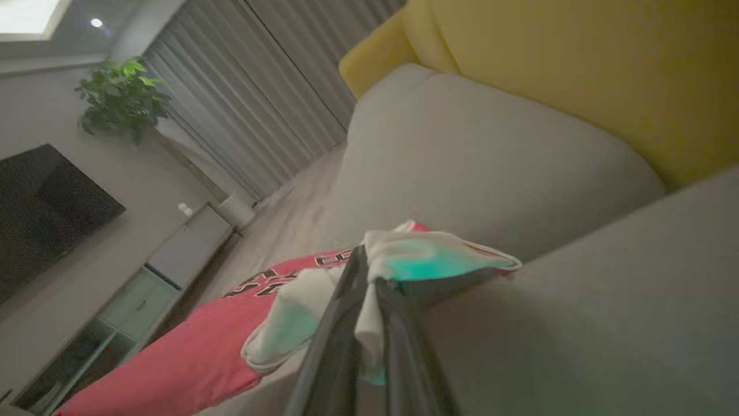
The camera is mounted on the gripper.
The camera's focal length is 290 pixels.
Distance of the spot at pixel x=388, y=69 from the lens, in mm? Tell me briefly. From the viewpoint of this photo, the spot at pixel x=388, y=69 is 2328 mm away.
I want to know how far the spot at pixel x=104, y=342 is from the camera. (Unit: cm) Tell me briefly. The spot at pixel x=104, y=342 appears at a camera distance of 168.8 cm.
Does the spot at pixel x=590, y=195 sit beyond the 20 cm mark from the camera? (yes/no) yes
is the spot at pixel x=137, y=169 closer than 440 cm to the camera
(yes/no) yes
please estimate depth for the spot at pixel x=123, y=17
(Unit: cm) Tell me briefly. The range from the camera to the spot at pixel x=123, y=17 is 282.8 cm.
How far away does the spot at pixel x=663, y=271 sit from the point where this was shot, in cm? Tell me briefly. The spot at pixel x=663, y=271 sits 18.6 cm from the camera.
